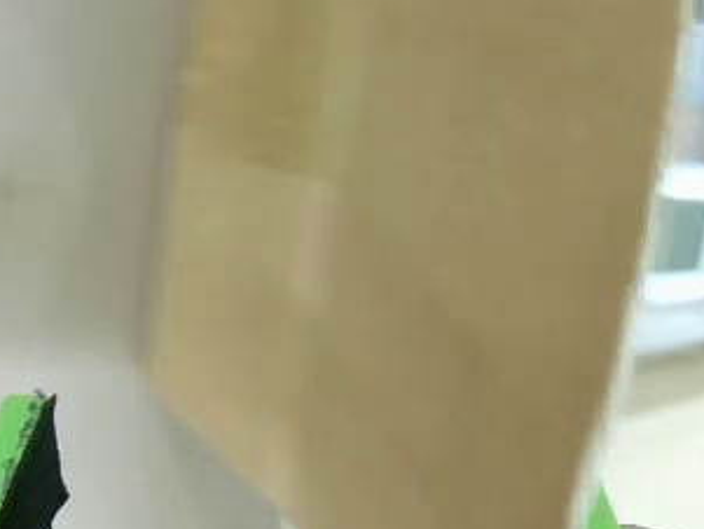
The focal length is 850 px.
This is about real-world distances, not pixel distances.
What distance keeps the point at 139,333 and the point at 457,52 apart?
19.7 centimetres

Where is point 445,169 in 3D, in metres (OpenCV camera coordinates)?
(0.018, -0.018, 0.158)

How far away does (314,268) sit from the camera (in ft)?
0.67

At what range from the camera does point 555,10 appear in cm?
13.2

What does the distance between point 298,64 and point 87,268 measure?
120 mm

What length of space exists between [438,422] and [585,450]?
0.131 feet

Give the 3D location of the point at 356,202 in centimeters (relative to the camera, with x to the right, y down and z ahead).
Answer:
(0.1, -1.4, 18.7)

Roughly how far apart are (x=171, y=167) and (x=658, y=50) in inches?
8.53

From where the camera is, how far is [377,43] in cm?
18.0

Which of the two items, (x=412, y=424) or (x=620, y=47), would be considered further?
(x=412, y=424)

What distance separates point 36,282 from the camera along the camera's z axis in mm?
283

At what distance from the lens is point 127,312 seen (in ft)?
1.01

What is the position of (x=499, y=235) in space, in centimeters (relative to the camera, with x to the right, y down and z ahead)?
(2.5, -0.5, 14.4)

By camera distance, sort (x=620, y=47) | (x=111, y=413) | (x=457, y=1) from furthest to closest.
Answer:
(x=111, y=413)
(x=457, y=1)
(x=620, y=47)

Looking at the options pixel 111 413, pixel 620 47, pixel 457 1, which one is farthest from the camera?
pixel 111 413

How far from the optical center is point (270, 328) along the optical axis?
0.23 metres

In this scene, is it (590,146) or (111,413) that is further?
(111,413)

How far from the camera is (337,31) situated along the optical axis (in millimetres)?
204

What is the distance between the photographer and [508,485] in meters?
0.14

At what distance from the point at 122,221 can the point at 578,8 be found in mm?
208

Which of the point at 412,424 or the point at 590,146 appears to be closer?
the point at 590,146

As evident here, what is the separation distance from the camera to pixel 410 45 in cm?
17.0

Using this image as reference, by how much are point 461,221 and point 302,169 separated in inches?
2.91
